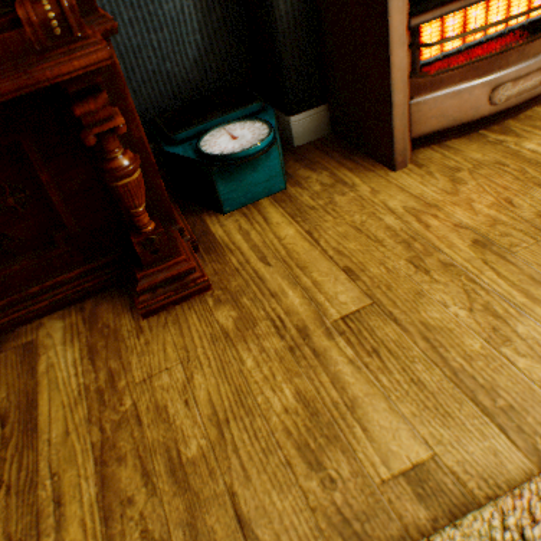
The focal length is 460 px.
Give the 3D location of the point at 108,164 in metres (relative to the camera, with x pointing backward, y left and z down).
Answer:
(-1.33, 0.50, -0.33)

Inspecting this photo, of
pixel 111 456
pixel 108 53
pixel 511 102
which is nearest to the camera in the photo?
pixel 108 53

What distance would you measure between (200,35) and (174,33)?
0.44 feet

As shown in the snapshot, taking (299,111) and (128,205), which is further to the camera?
(299,111)

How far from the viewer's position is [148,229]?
1.52 meters

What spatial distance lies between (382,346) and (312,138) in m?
1.33

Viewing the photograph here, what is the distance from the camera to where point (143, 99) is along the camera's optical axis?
220cm

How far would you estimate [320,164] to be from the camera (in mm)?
2179

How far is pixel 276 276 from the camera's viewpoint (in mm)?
1663

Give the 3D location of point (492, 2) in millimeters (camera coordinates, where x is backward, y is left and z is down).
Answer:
(-1952, -924, -1138)

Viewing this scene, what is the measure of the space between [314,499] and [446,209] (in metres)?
1.14

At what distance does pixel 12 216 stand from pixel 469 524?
1.53 meters

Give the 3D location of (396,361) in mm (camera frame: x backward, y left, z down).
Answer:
(-1339, -330, 237)

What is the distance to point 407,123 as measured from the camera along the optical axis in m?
1.95

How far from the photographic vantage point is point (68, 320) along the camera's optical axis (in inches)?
66.2

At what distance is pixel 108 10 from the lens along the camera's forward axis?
6.26 ft

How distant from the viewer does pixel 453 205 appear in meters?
1.79

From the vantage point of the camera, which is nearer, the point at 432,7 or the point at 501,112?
the point at 432,7

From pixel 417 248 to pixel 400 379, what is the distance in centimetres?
53

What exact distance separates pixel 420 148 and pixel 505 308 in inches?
37.8

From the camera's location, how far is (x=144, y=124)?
2277 mm

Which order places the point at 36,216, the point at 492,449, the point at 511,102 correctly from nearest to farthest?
the point at 492,449, the point at 36,216, the point at 511,102
